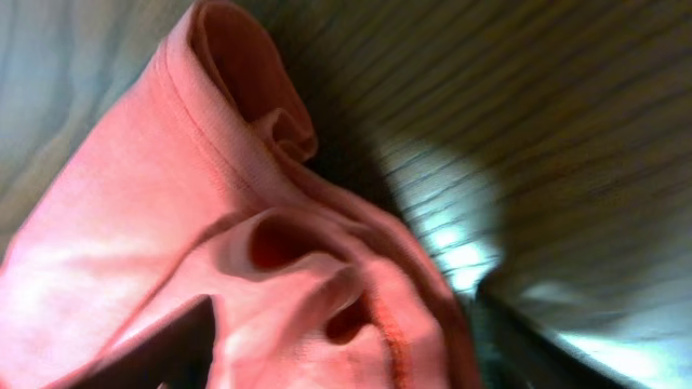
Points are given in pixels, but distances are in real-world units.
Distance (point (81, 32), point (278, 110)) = 3.5 in.
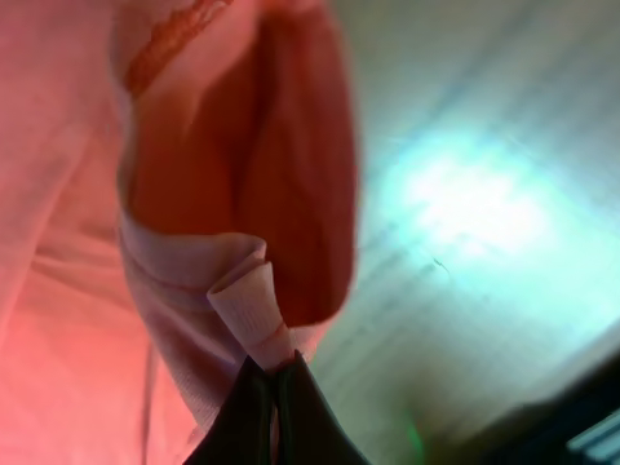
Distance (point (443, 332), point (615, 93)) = 4.9 in.
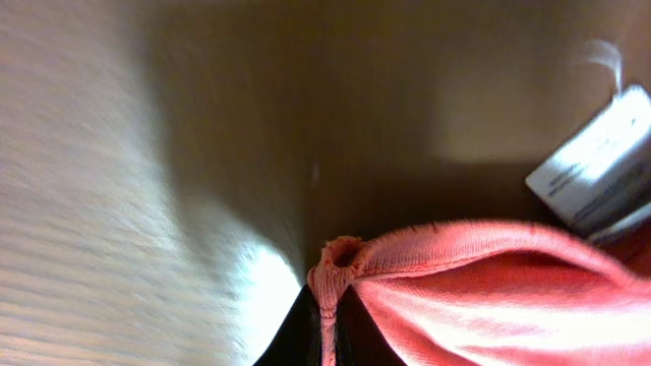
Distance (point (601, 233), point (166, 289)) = 5.0 in.
